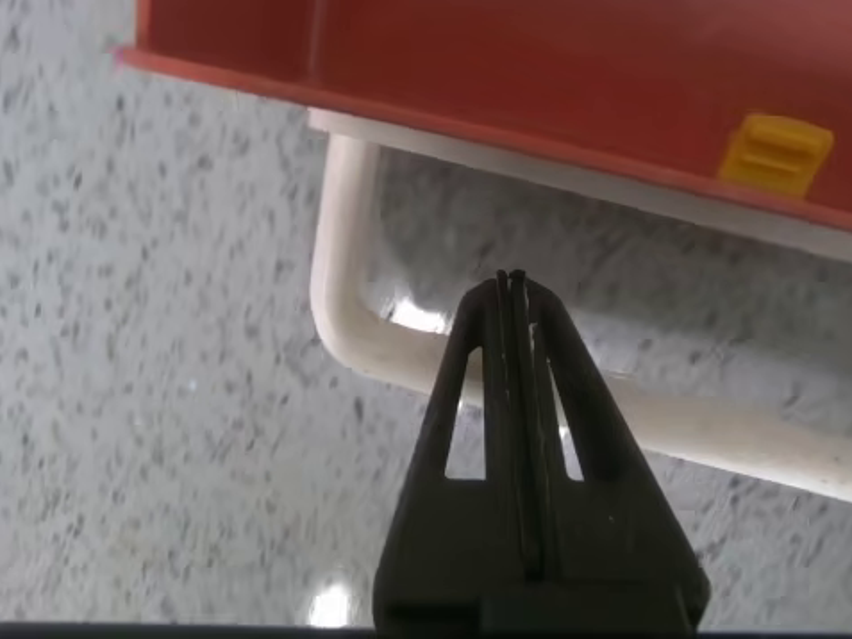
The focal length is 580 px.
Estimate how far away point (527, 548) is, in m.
0.07
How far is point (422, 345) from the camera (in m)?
0.15
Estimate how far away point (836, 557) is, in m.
0.17
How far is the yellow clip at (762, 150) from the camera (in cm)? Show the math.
Physical size ≈ 1.9 cm
Edges: (730, 142), (819, 166)
Size in the image = √((819 − 730)² + (166 − 142)²) = 92 px
Distance from the camera = focal length × physical size / size in the image = 580 × 1.9 / 92 = 12.0 cm
